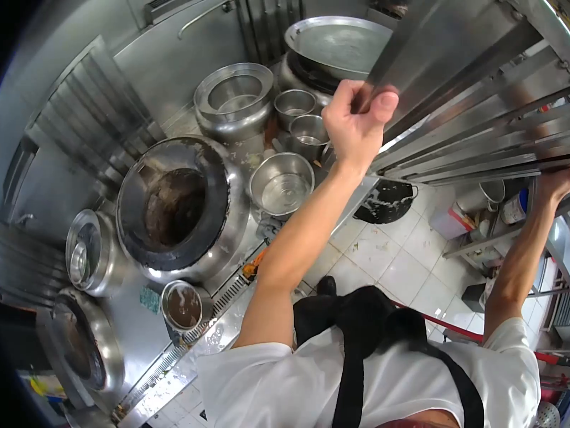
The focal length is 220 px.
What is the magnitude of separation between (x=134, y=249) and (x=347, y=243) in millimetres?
1245

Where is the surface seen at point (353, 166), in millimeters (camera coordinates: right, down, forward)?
(83, -58, 258)

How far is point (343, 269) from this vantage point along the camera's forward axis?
4.605 feet

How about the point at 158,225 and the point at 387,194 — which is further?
the point at 387,194

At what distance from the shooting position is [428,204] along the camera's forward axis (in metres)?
1.471

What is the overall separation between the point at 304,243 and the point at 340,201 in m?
0.080

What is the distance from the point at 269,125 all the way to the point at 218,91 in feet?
1.173

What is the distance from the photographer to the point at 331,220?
1.002ft

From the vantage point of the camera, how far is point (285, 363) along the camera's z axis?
0.204m

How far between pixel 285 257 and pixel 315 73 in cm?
74.9

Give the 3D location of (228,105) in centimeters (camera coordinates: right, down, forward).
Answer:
(-28.5, -51.2, 94.3)

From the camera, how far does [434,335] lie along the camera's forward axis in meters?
1.174

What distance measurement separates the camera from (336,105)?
0.730ft

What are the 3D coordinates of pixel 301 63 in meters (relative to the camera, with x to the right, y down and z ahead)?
(0.050, -0.635, 0.773)

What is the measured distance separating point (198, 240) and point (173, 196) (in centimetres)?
42.3

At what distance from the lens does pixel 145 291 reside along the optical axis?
0.671 m

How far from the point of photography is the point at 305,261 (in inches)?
13.09

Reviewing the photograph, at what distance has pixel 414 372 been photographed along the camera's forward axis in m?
0.172

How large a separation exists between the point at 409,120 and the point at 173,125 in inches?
41.54
